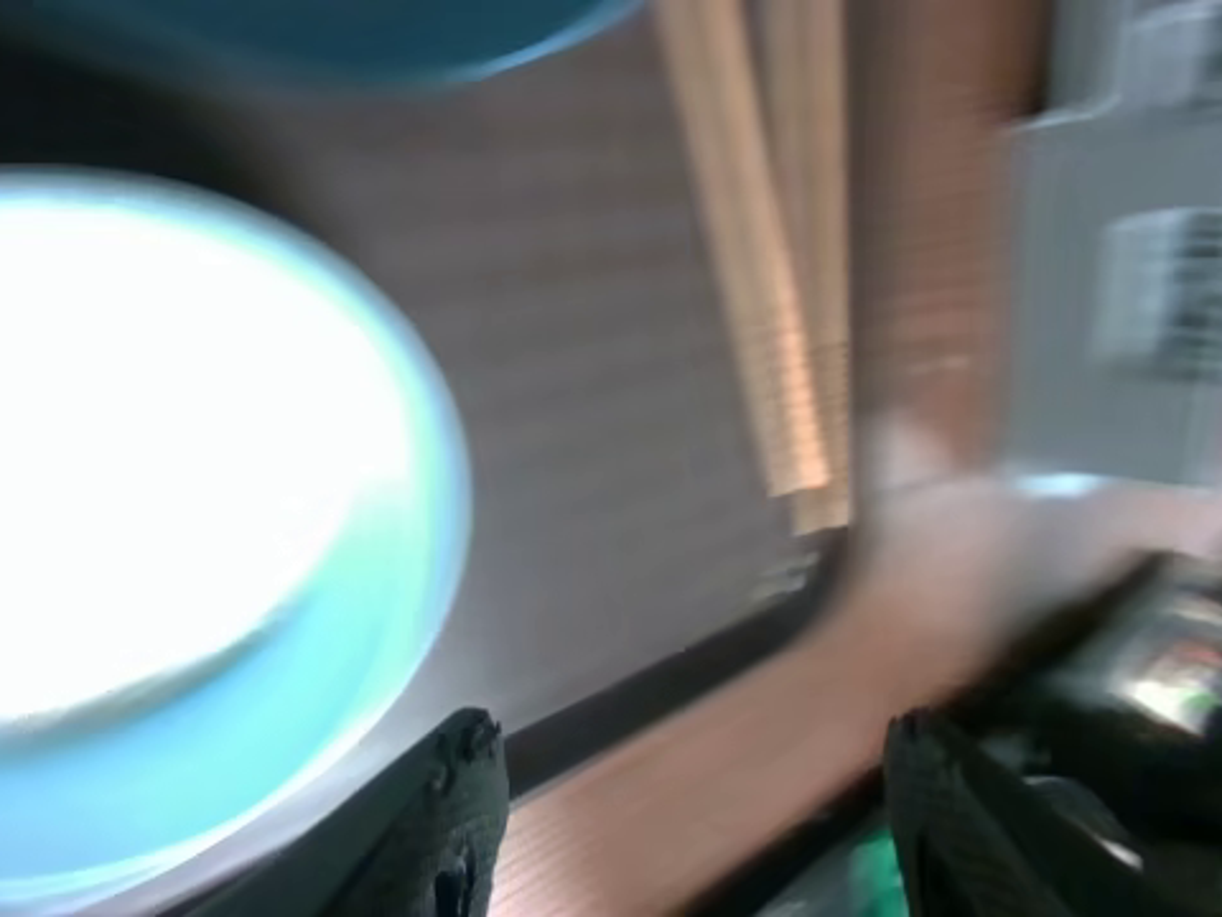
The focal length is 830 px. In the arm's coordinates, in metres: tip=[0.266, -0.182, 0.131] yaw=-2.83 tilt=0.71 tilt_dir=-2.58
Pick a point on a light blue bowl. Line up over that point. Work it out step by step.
Light blue bowl: at (70, 813)
Where the gripper would land: (326, 479)
Offset right in the image ≈ -0.058 m
Offset up in the image ≈ -0.050 m
Image right, in the arm's axes = (cos(yaw), sin(yaw)) = (cos(-2.83), sin(-2.83)) = (-0.952, -0.307)
Image up, in the arm's axes = (-sin(yaw), cos(yaw)) = (0.307, -0.952)
Move = offset right · image right + offset up · image up = -0.058 · (-0.952, -0.307) + (-0.050) · (0.307, -0.952) = (0.040, 0.065) m
Target = tip + move = (0.266, -0.182) + (0.040, 0.065) = (0.306, -0.117) m
Distance to move = √(0.040² + 0.065²) = 0.076 m
Lined up to begin with (within 0.02 m)? 0.076 ≥ 0.02, so no
